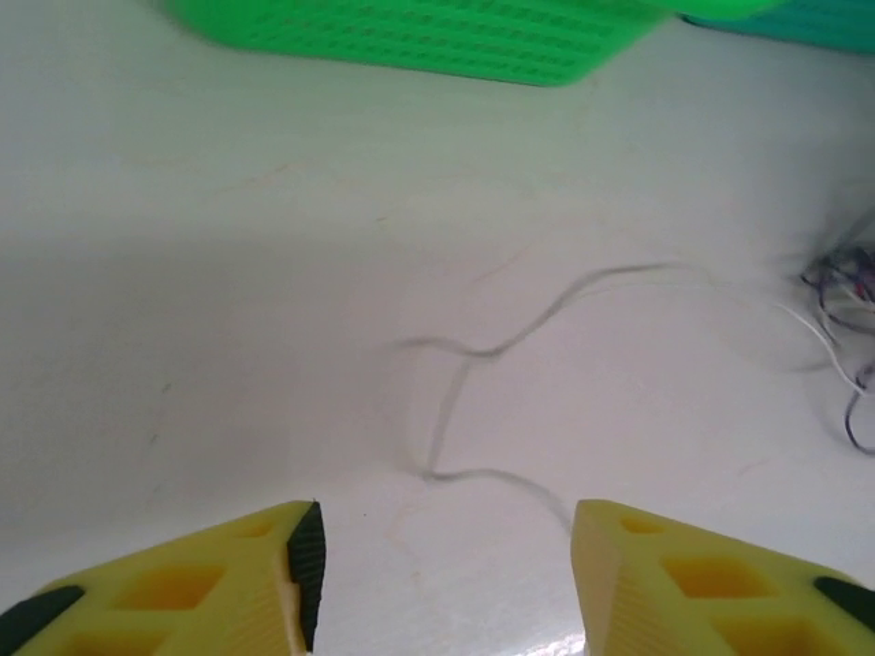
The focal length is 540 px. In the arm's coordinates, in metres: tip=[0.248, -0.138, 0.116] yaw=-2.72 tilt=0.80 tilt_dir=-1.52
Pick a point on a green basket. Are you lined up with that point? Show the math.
Green basket: pixel (529, 41)
Spot straight below the gripper: (344, 506)
Error right in the image ≈ 0.056 m
Error up in the image ≈ 0.170 m
Image right, in the arm's axes = (cos(yaw), sin(yaw)) = (cos(-2.72), sin(-2.72)) = (-0.912, -0.409)
Image up, in the arm's axes = (-sin(yaw), cos(yaw)) = (0.409, -0.912)
Move = error right * image right + error up * image up = 0.056 * (-0.912, -0.409) + 0.170 * (0.409, -0.912) = (0.018, -0.178) m
Target = tip + move = (0.248, -0.138) + (0.018, -0.178) = (0.266, -0.316) m
Length of the move = sqrt(0.018^2 + (-0.178)^2) = 0.179 m
Lined up (within 0.02 m)? 0.179 >= 0.02, so no
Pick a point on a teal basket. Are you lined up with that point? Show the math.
Teal basket: pixel (830, 23)
Spot straight below the gripper: (344, 506)
Error right in the image ≈ 0.262 m
Error up in the image ≈ 0.259 m
Image right, in the arm's axes = (cos(yaw), sin(yaw)) = (cos(-2.72), sin(-2.72)) = (-0.912, -0.409)
Image up, in the arm's axes = (-sin(yaw), cos(yaw)) = (0.409, -0.912)
Move = error right * image right + error up * image up = 0.262 * (-0.912, -0.409) + 0.259 * (0.409, -0.912) = (-0.133, -0.343) m
Target = tip + move = (0.248, -0.138) + (-0.133, -0.343) = (0.115, -0.481) m
Length of the move = sqrt((-0.133)^2 + (-0.343)^2) = 0.368 m
Lined up (within 0.02 m)? 0.368 >= 0.02, so no
